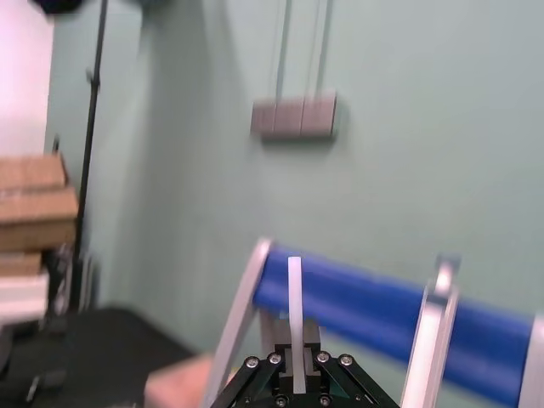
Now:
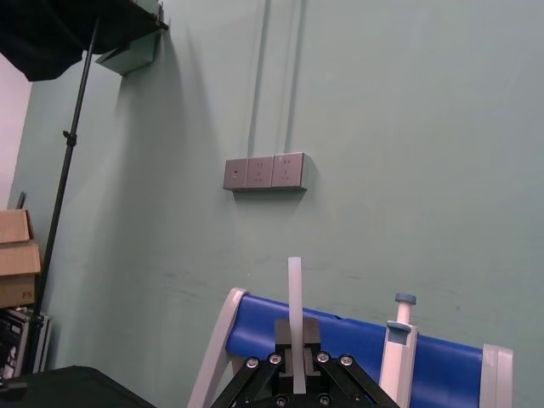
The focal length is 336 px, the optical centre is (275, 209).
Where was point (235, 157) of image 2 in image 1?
[263, 99]
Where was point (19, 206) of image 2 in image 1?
[55, 149]
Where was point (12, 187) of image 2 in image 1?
[46, 129]
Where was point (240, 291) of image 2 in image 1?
[268, 244]
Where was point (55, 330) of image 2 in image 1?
[97, 266]
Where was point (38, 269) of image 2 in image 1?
[76, 213]
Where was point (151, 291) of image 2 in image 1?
[181, 235]
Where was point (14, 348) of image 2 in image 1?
[62, 280]
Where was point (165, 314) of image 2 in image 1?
[195, 258]
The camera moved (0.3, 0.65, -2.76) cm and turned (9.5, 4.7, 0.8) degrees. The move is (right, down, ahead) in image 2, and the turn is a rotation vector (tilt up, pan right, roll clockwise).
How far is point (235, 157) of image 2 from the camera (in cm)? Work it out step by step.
In image 1: (263, 99)
Lens distortion: small
Without the rotation = (263, 99) rotated by (-9.5, -4.7, -0.8) degrees = (235, 158)
Shift in y = 158 − 157 = 1 px, too small to triangulate
Estimated depth ≈ 100.5 cm
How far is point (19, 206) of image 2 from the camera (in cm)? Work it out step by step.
In image 1: (55, 149)
Lens distortion: small
Without the rotation = (55, 149) rotated by (-9.5, -4.7, -0.8) degrees = (17, 207)
Shift in x = 17 − 19 = -2 px, too small to triangulate
Estimated depth ≈ 206.1 cm
